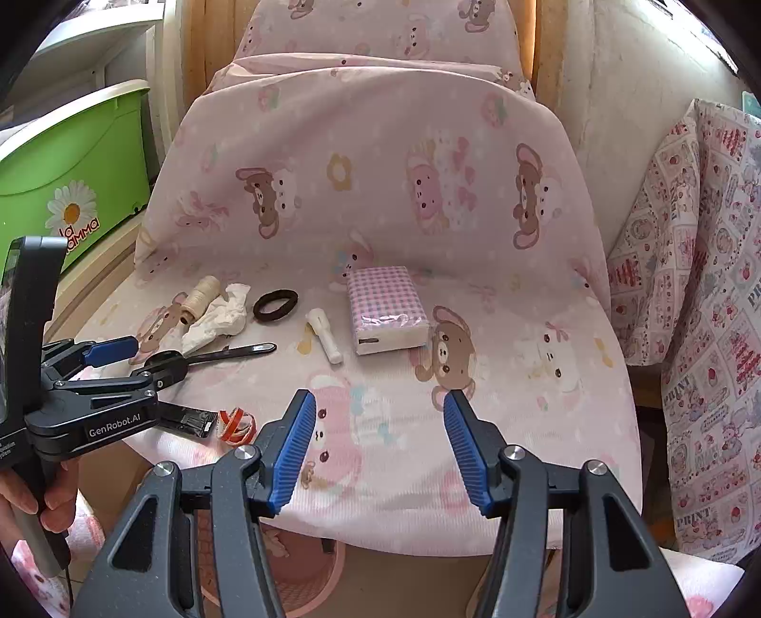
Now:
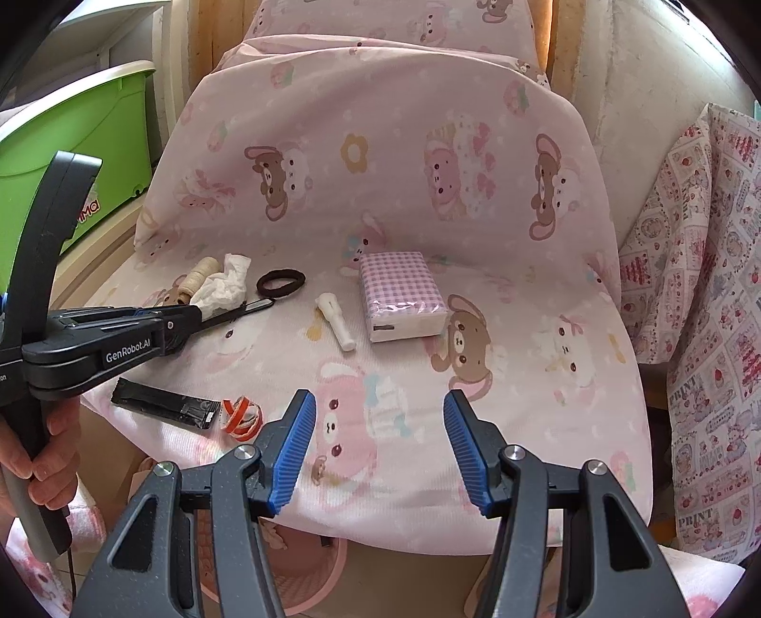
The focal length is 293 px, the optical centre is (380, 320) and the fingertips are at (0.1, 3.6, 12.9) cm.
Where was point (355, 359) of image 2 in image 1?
[342, 370]
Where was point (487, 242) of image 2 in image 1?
[471, 253]
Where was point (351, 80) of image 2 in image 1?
[333, 102]
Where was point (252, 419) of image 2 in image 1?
[246, 427]
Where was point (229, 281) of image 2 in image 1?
[229, 307]
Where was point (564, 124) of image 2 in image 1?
[544, 133]
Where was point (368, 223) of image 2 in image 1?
[356, 239]
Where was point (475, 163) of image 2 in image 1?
[456, 177]
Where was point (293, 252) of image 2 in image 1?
[285, 269]
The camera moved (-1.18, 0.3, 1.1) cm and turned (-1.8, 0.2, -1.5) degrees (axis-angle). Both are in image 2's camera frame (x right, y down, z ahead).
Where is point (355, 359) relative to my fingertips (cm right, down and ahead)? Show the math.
In image 1: (342, 370)
Lens distortion: small
With the camera's turn undone = (342, 370) rotated by (1.8, -0.2, 1.5) degrees = (340, 360)
Disparity in x = 340 - 355 = -15 px
Pixels from centre = 340 - 380 = -40 px
Depth = (focal length * move right - pixels from centre * move ahead) / disparity = (293 * (-1.18) - (-40) * 1.1) / (-15) = (-345.74 - (-44)) / (-15) = -301.74 / (-15) = 20.1 cm
Right of the camera = (x - centre x) * depth / focal length = (355 - 380) * 20.1 / 293 = -1.7 cm
Down from the camera = (y - centre y) * depth / focal length = (359 - 320) * 20.1 / 293 = 2.7 cm
From the fingertips = (right, down, depth) - fingertips = (-1.7, 2.7, 20.1) - (0.1, 3.6, 12.9) = (-1.8, -0.9, 7.2) cm
Between the fingers? no
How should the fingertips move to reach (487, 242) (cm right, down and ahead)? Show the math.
In image 1: (471, 253)
Lens distortion: too large to triangulate
Depth by eye ~ 25.4 cm
Right of the camera ~ 10.0 cm
Down from the camera ~ -7.3 cm
From the fingertips = (right, down, depth) - fingertips = (10.0, -7.3, 25.4) - (0.1, 3.6, 12.9) = (9.9, -10.9, 12.5) cm
Between the fingers? no
